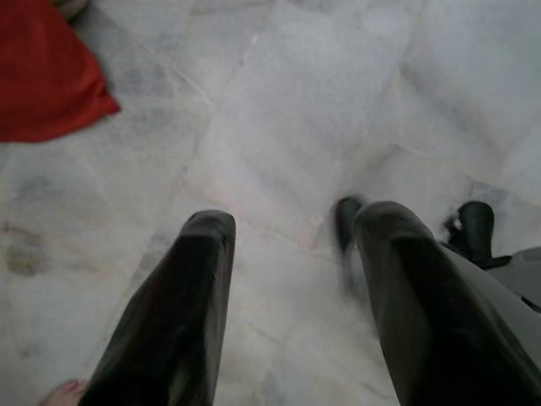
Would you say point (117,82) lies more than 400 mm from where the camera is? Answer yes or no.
Yes
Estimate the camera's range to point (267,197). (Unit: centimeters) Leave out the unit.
64.0
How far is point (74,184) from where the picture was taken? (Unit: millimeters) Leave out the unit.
654
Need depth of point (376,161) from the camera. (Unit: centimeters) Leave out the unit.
61.9
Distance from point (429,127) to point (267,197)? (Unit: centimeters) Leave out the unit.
31.7
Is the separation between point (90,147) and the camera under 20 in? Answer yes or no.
No
